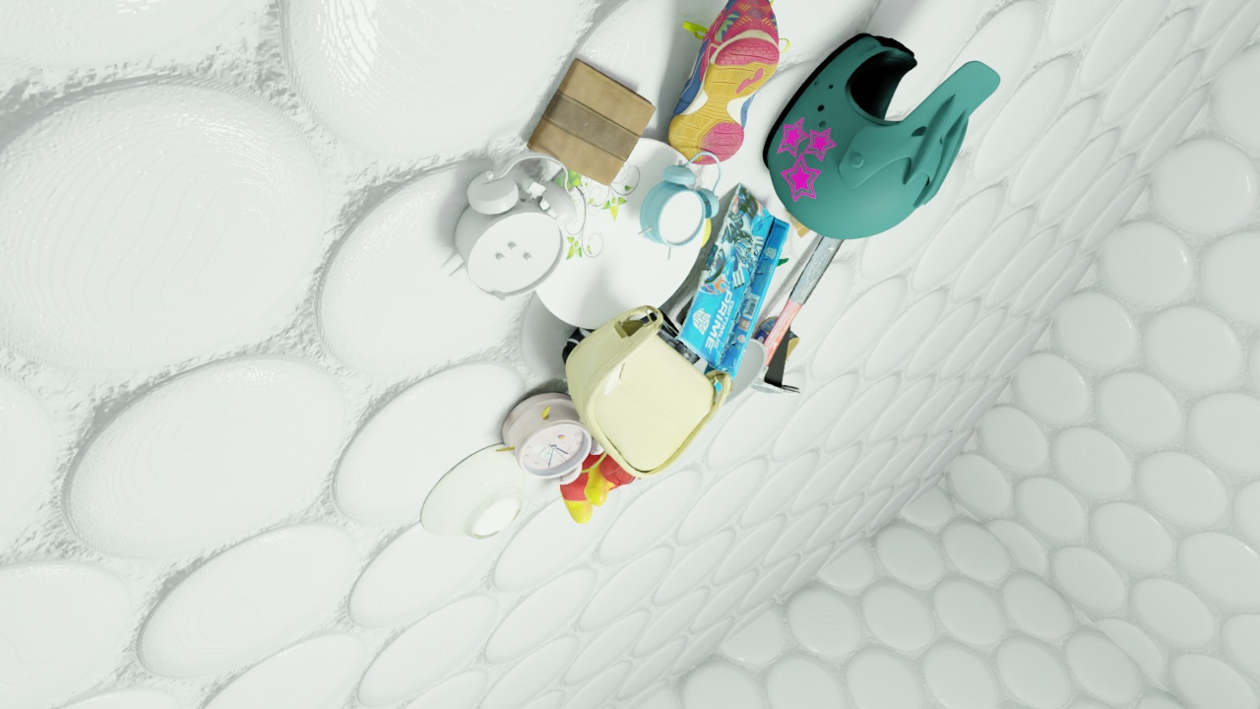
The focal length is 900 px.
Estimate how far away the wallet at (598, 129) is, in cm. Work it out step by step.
Edge pixels: (617, 81), (567, 168)
Real size: about 10.1 cm
Size in the image = sqrt((617 - 567)^2 + (168 - 81)^2) = 100 px
Distance = focal length * real size / size in the image = 900 * 10.1 / 100 = 90.9 cm
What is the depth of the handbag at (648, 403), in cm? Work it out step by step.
Edge pixels: (584, 337), (693, 441)
Real size: about 18.7 cm
Size in the image = sqrt((693 - 584)^2 + (441 - 337)^2) = 151 px
Distance = focal length * real size / size in the image = 900 * 18.7 / 151 = 111.5 cm
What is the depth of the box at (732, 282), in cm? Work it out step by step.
Edge pixels: (766, 209), (704, 373)
Real size: about 23.5 cm
Size in the image = sqrt((766 - 704)^2 + (373 - 209)^2) = 175 px
Distance = focal length * real size / size in the image = 900 * 23.5 / 175 = 120.9 cm
